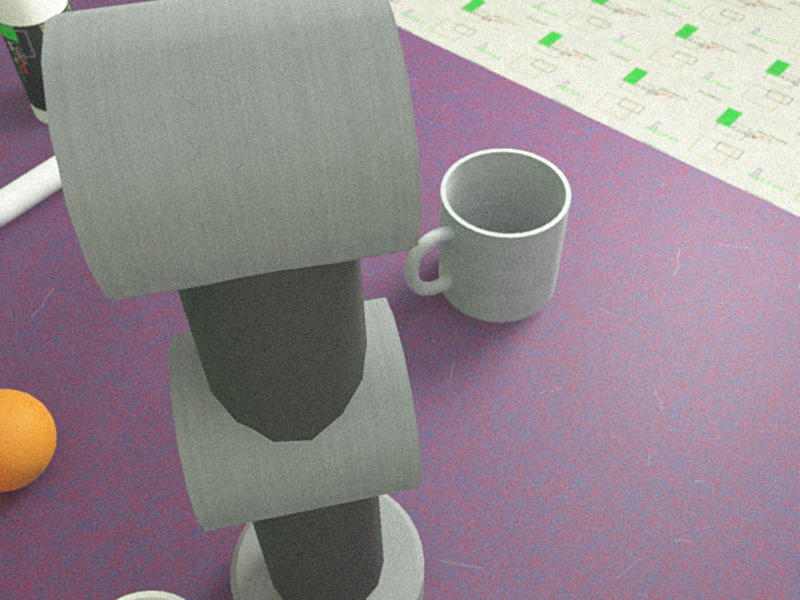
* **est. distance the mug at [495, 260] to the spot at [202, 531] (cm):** 26
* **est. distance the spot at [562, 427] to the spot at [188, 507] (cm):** 25
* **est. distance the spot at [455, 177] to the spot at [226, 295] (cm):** 39
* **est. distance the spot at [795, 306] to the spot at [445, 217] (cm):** 28
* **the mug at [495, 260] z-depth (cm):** 60
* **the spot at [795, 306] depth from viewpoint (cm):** 65
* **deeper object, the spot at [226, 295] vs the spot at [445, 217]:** spot at [445, 217]
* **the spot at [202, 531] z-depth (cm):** 55
